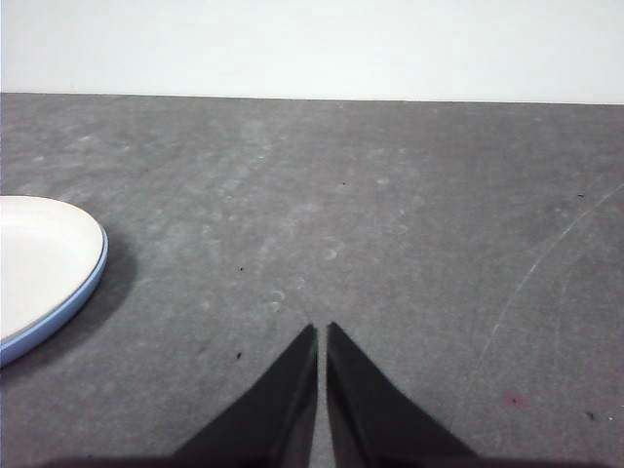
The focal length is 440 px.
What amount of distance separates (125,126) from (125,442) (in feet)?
1.707

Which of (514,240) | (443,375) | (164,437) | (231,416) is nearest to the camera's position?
(231,416)

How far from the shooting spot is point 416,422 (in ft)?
0.245

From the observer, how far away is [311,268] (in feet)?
1.116

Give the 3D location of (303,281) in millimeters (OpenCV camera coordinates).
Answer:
(-12, 36, 327)

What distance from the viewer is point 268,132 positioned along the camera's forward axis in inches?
23.51

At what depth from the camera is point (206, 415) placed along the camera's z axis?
0.235 metres

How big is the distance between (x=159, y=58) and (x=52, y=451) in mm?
646

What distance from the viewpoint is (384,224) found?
1.286ft

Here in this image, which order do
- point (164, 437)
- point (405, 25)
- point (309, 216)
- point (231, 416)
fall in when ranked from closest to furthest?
point (231, 416) → point (164, 437) → point (309, 216) → point (405, 25)

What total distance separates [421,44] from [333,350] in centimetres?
62.9

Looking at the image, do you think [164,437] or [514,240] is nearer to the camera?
[164,437]

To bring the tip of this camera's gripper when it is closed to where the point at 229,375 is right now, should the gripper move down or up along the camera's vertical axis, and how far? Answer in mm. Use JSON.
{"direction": "down", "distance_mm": 53}

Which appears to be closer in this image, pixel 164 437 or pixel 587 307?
pixel 164 437

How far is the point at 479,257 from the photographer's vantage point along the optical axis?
346 millimetres

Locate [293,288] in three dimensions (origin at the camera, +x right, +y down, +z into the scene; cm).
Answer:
(-1.9, 4.1, 32.1)

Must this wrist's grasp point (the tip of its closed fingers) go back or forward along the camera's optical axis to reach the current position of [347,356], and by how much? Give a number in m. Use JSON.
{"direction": "back", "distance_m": 0.023}

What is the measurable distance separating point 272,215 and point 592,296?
26.1 cm

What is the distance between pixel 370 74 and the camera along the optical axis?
673 millimetres

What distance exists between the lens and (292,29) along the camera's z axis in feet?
2.157

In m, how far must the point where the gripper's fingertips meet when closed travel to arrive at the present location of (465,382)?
0.160

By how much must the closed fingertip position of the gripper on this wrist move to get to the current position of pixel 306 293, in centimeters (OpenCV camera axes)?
(-1.0, 1.4, 19.2)

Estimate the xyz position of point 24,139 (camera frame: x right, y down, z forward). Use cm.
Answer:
(-40.3, -12.7, 60.4)

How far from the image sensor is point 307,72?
2.258ft

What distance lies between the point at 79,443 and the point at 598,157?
543 mm

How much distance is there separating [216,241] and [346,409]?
0.999ft

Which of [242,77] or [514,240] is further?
[242,77]
